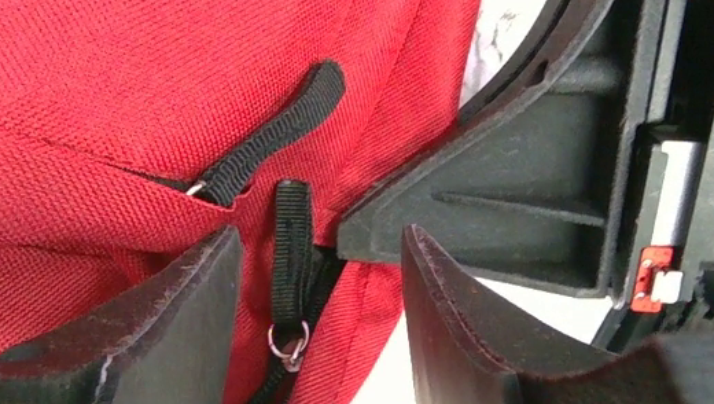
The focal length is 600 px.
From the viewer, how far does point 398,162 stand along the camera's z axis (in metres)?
0.19

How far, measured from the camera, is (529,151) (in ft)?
0.57

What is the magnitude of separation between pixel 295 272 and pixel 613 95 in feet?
0.33

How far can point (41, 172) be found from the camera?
0.388 ft

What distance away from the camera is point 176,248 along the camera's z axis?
0.15m

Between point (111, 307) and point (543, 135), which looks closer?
point (111, 307)

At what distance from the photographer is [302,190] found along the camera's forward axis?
176mm

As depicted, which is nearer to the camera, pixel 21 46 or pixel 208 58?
pixel 21 46

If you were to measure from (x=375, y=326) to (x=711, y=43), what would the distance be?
124mm

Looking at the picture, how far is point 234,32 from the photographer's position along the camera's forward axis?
0.14 m

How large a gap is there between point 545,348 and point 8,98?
11.0 centimetres

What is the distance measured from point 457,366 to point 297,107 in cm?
9.9

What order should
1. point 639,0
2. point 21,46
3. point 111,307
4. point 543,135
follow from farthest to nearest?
1. point 543,135
2. point 639,0
3. point 21,46
4. point 111,307

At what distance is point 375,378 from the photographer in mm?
244

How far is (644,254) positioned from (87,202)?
139 mm

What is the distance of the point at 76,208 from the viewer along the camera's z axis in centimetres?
12.4

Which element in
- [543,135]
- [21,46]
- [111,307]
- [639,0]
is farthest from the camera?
[543,135]

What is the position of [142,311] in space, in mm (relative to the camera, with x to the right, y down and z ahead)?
(-33, 17, 91)

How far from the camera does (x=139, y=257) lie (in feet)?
0.47

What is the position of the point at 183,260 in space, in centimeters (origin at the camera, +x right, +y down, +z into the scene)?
(-3.4, 1.1, 11.8)

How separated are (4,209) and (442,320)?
8.8cm

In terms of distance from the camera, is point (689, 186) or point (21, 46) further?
point (689, 186)

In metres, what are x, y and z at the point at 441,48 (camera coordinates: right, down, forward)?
(0.027, -0.049, 0.186)
